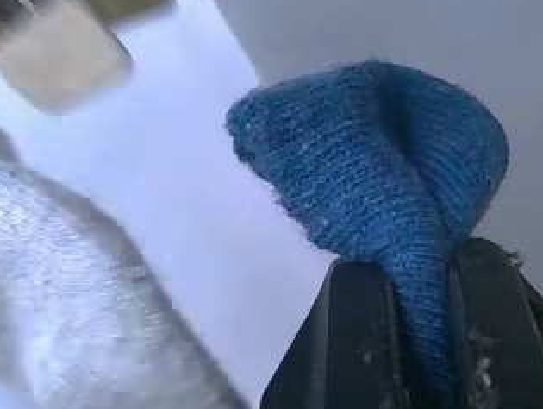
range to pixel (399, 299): 8 cm
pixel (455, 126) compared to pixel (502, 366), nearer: pixel (502, 366)
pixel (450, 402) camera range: 7 cm
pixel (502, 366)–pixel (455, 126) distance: 5 cm
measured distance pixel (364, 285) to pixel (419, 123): 3 cm
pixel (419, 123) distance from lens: 10 cm
